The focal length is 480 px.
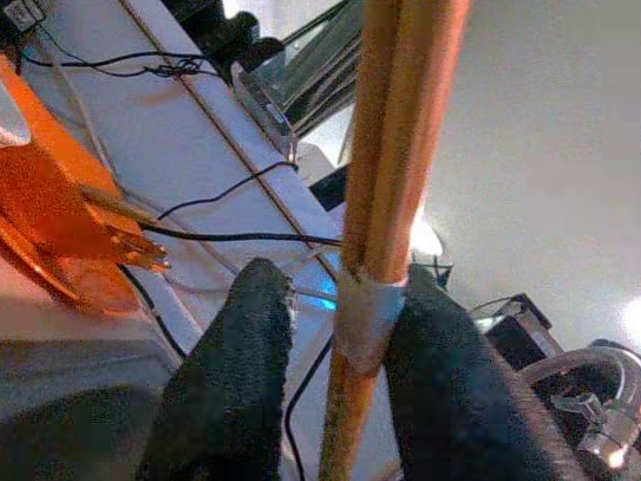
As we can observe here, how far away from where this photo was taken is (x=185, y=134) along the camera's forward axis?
0.570m

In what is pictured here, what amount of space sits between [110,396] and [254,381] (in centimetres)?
27.7

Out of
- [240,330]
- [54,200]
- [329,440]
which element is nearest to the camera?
[240,330]

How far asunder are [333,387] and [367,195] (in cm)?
4.7

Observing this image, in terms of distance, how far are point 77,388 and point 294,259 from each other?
1.025 ft

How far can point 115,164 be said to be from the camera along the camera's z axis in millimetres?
555

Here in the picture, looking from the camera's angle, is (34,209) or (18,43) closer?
(34,209)

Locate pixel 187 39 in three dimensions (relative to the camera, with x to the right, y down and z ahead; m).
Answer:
(-0.168, -0.252, 0.591)

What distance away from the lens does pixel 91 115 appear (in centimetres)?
56.9

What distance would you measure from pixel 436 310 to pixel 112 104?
0.593 m

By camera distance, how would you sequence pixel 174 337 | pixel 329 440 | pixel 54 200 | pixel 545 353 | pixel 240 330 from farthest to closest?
pixel 545 353 > pixel 174 337 > pixel 54 200 > pixel 329 440 > pixel 240 330

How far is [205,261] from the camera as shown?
0.544m

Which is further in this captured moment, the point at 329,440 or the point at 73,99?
the point at 73,99

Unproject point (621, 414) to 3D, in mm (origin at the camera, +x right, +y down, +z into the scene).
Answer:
(200, 116, 321)

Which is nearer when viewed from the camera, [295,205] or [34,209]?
[34,209]

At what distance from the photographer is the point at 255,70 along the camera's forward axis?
65.6 centimetres

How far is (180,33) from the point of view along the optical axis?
593 mm

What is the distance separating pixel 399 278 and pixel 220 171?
0.511 metres

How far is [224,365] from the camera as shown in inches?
2.54

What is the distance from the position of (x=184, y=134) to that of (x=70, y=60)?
0.178 m

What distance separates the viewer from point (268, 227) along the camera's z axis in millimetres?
549

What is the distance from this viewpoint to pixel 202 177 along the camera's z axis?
55.8 centimetres

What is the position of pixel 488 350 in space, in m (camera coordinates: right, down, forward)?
(0.024, 0.016, 0.069)
